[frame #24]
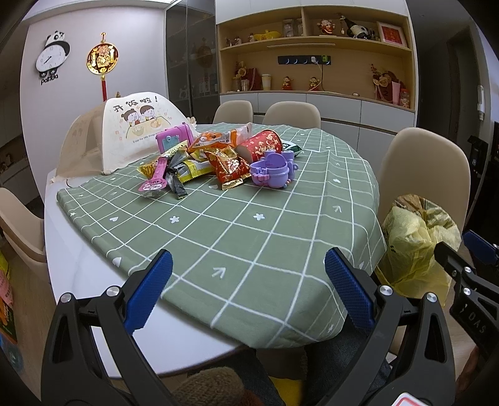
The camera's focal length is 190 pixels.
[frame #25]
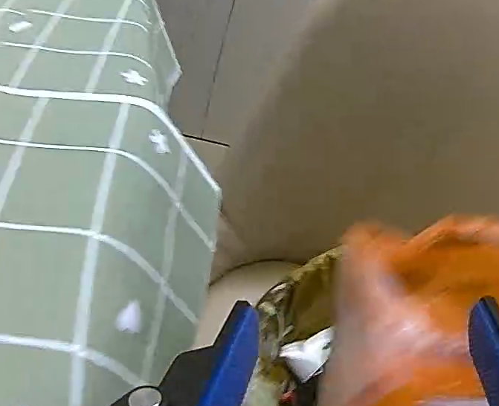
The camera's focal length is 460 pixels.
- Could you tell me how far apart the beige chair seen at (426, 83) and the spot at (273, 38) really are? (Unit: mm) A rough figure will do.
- 817 mm
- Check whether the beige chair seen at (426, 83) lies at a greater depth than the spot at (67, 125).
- Yes
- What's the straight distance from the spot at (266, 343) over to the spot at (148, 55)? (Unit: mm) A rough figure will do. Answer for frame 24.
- 2564 mm
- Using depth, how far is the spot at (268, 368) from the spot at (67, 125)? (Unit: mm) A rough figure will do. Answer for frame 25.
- 158 mm
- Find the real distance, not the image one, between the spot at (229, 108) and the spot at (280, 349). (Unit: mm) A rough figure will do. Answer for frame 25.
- 1171 mm
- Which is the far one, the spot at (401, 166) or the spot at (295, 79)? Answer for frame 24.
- The spot at (295, 79)
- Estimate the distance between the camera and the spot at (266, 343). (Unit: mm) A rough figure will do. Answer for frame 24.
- 112 mm
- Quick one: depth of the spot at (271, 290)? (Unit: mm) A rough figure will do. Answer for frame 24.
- 148 mm
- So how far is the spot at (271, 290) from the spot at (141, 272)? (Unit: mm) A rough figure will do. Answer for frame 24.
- 106 mm
